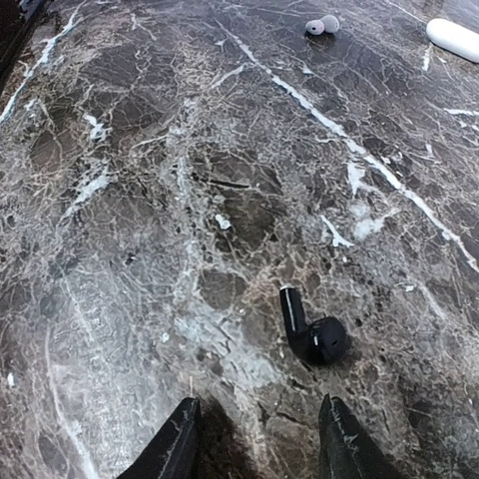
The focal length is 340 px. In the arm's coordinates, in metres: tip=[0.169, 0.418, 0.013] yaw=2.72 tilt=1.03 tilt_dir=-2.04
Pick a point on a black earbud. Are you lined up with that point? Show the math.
Black earbud: at (321, 341)
Where the gripper would land if lowered straight down: (259, 415)
Offset right in the image ≈ 0.018 m
Offset up in the image ≈ 0.021 m
Image right, in the arm's axes = (cos(yaw), sin(yaw)) = (cos(2.72), sin(2.72)) = (-0.912, 0.409)
Image up, in the arm's axes = (-sin(yaw), cos(yaw)) = (-0.409, -0.912)
Move = offset right · image right + offset up · image up = 0.018 · (-0.912, 0.409) + 0.021 · (-0.409, -0.912) = (-0.025, -0.012) m
Target = tip + move = (0.169, 0.418) + (-0.025, -0.012) = (0.144, 0.406) m
Distance to move = √((-0.025)² + (-0.012)²) = 0.028 m
Lined up (within 0.02 m)? 0.028 ≥ 0.02, so no
